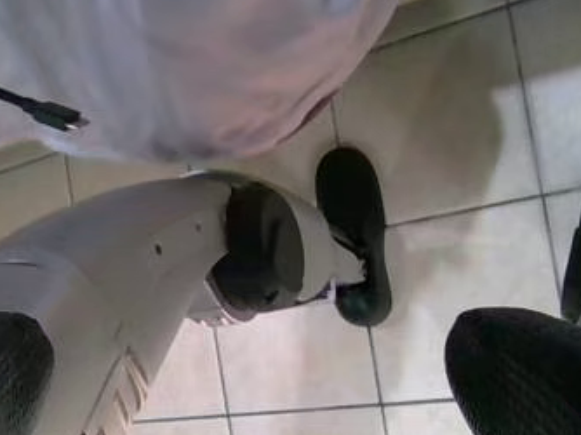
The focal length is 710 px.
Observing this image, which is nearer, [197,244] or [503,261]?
[197,244]

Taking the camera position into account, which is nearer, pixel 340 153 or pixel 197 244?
pixel 197 244

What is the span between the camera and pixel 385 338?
28.31 inches

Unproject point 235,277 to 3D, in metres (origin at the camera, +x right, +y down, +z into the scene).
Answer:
(-0.032, 0.035, 0.401)

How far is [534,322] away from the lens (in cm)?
9.3

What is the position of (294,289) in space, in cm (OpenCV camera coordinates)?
(0.2, 4.4, 42.5)

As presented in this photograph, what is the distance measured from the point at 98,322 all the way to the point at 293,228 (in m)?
0.184

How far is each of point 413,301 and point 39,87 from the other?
43.1 centimetres

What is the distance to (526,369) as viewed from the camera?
0.284 ft

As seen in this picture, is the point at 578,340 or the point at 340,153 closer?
the point at 578,340

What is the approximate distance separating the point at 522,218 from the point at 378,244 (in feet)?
0.426

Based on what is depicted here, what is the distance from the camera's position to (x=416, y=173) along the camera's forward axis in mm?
699

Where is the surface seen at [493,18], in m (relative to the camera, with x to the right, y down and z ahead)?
(0.177, -0.175, 0.673)

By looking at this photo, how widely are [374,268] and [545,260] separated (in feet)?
0.492

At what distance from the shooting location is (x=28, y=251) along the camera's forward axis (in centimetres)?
26.9

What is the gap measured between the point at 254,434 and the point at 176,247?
507 mm

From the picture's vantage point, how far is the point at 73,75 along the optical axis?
39.1cm

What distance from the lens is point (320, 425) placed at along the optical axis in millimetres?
751

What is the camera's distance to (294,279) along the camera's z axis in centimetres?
42.4

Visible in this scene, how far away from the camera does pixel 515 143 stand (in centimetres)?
66.9

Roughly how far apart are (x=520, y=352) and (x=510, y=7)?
24.94 inches

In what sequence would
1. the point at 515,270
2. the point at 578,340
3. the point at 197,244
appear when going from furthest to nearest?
1. the point at 515,270
2. the point at 197,244
3. the point at 578,340

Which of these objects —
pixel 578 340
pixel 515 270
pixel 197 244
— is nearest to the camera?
pixel 578 340
